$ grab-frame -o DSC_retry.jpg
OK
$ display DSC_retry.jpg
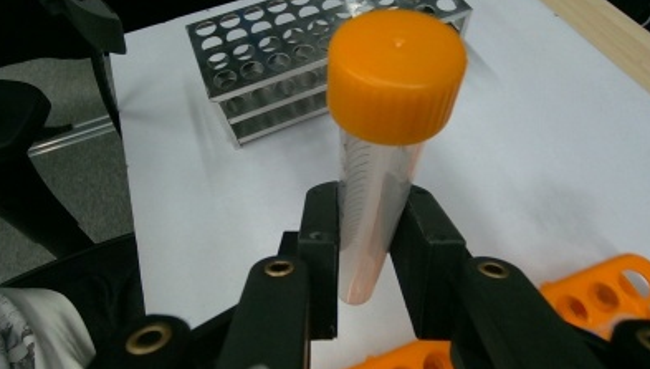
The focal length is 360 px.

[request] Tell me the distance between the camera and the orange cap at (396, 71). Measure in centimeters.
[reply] 4.5
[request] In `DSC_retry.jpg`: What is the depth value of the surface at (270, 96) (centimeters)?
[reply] 32.5
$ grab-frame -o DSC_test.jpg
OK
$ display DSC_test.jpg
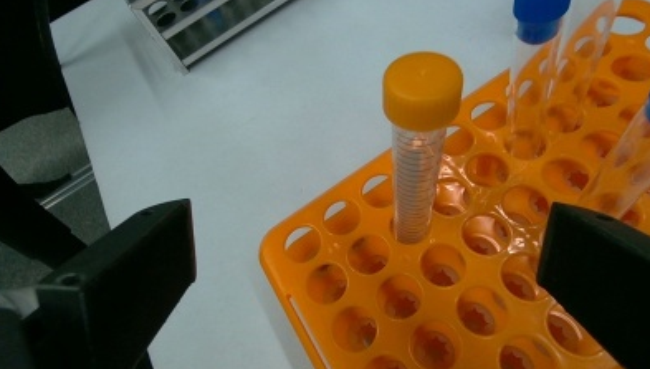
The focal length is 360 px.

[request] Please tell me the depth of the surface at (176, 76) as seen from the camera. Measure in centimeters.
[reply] 33.5
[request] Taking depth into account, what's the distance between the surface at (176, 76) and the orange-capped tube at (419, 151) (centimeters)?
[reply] 29.7
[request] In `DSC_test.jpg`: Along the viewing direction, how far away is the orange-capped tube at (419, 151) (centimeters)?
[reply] 10.6
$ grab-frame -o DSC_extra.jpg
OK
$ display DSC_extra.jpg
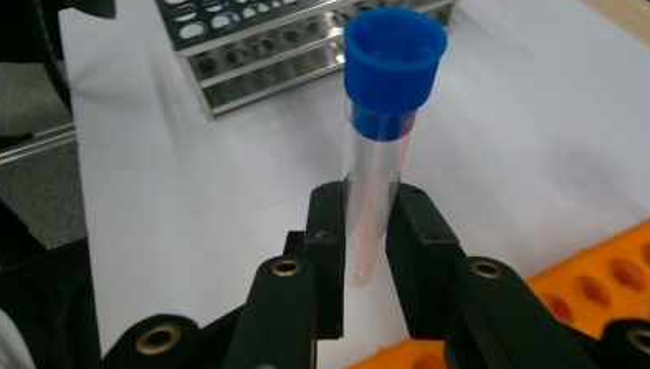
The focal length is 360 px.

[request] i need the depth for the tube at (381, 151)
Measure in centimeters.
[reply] 6.8
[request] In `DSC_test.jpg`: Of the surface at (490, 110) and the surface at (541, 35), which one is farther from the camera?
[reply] surface at (490, 110)
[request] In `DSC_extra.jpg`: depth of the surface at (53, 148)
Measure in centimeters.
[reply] 114.8
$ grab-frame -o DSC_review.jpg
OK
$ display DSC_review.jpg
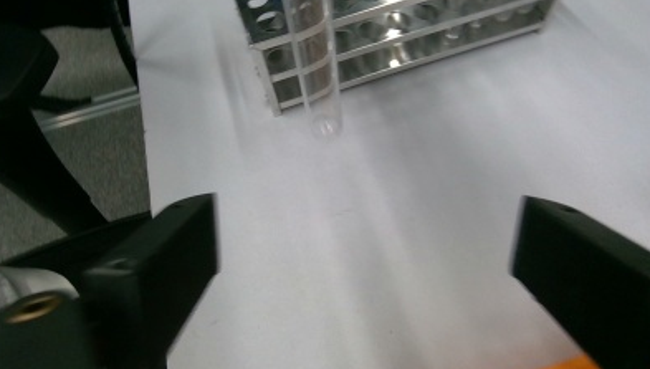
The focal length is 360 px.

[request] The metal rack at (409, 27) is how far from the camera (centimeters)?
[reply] 26.3
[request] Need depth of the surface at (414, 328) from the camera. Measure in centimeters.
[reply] 20.9
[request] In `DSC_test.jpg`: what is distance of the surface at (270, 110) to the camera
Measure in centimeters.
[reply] 28.5
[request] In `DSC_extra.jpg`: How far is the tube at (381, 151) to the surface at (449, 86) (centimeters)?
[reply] 27.6
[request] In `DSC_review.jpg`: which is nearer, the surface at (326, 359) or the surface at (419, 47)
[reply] surface at (326, 359)
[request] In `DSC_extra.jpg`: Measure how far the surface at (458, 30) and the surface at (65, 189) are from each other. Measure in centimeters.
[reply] 116.3
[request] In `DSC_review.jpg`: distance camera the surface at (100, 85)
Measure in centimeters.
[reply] 124.7
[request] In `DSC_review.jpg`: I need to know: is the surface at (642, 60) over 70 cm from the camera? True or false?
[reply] false
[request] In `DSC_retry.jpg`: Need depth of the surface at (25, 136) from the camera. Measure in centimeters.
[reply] 33.8
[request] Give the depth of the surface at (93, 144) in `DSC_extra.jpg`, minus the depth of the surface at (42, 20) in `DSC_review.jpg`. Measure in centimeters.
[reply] -83.9
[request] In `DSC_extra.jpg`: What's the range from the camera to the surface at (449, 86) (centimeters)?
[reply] 31.3
